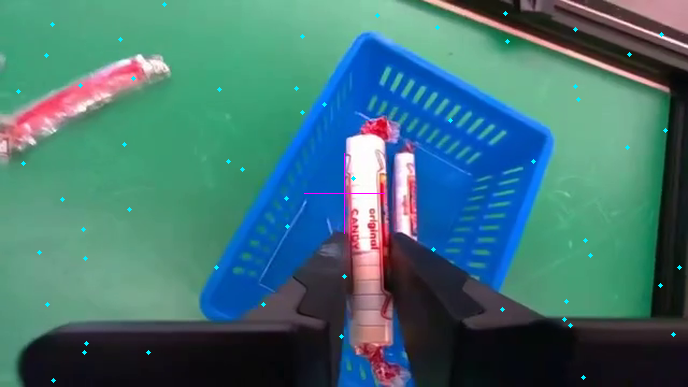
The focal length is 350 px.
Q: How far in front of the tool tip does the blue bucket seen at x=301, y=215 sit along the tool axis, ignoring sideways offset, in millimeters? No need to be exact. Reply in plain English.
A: It's 99 millimeters.
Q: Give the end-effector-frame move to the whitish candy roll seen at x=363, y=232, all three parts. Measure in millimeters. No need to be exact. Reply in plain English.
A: Go 5 millimeters left, 9 millimeters up and 4 millimeters back.
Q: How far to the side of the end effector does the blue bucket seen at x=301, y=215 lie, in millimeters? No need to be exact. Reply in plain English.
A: Roughly 36 millimeters left for the blue bucket seen at x=301, y=215.
